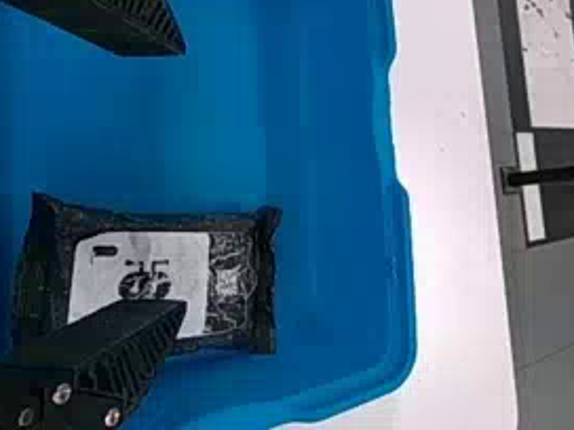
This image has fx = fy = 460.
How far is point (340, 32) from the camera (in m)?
0.31
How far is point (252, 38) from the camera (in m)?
0.32
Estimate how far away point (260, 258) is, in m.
0.28
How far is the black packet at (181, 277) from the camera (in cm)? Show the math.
Actual size: about 12.7 cm
Edge pixels: (19, 269), (272, 282)
Size in pixels = sqrt((272 - 19)^2 + (282 - 269)^2) = 253 px
Distance = focal length * actual size / size in pixels = 460 * 12.7 / 253 = 23.1 cm
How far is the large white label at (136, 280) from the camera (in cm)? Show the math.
Actual size: about 6.5 cm
Edge pixels: (74, 275), (208, 287)
Size in pixels = sqrt((208 - 74)^2 + (287 - 275)^2) = 135 px
Distance = focal length * actual size / size in pixels = 460 * 6.5 / 135 = 22.1 cm
